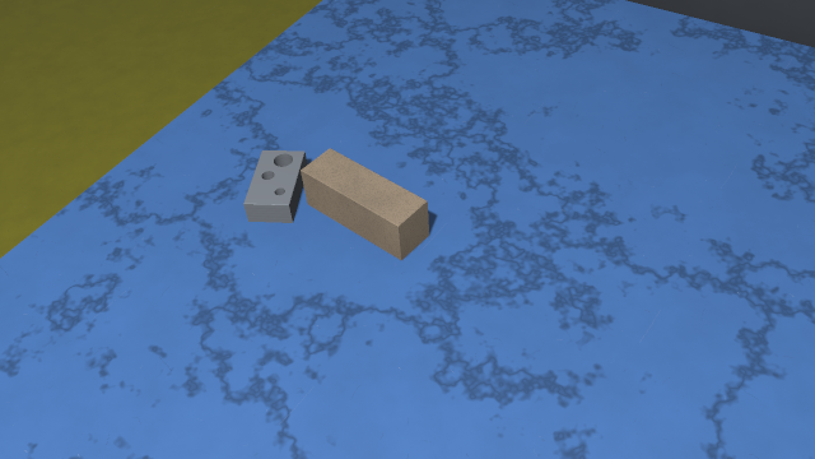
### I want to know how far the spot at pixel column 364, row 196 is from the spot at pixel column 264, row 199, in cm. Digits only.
11

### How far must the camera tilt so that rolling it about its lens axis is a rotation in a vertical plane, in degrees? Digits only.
46

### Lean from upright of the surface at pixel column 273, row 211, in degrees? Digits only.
2

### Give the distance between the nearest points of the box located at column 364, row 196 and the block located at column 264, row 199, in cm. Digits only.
1

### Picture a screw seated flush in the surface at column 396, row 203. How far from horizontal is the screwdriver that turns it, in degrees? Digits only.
90

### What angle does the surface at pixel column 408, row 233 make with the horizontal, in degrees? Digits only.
90

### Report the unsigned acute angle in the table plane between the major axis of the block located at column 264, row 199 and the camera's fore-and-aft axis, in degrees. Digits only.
10

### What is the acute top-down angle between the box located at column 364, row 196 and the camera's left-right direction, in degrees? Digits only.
40

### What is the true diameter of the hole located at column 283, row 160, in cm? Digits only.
2

